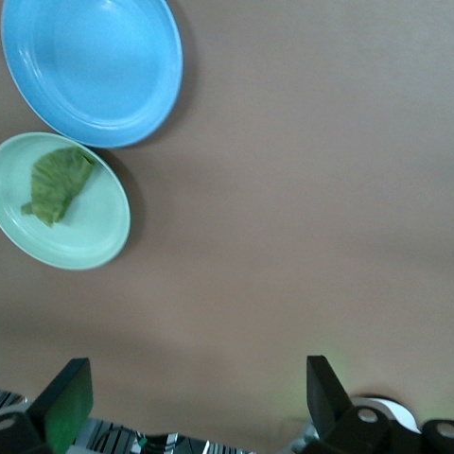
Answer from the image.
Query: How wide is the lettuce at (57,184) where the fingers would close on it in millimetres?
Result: 64
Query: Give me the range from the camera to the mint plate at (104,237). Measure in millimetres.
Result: 510
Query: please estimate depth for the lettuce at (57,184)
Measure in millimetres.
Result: 468
